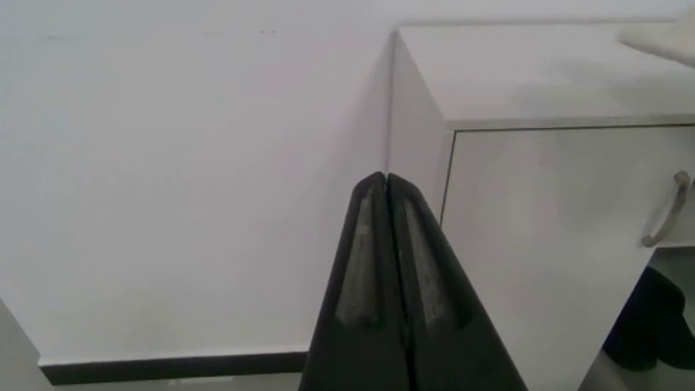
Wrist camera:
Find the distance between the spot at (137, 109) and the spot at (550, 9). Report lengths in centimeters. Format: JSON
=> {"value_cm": 57.8}
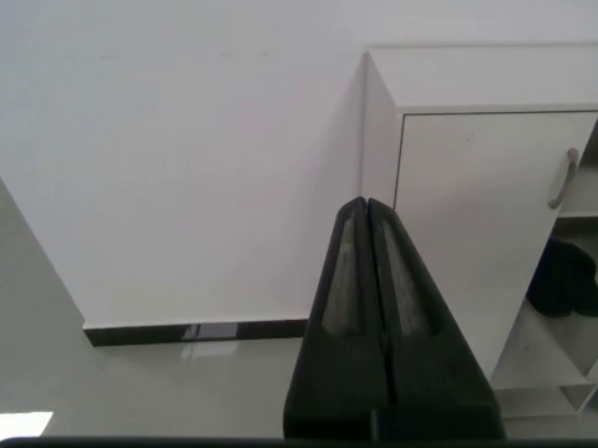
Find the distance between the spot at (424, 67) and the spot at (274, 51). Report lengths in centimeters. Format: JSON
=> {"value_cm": 25.8}
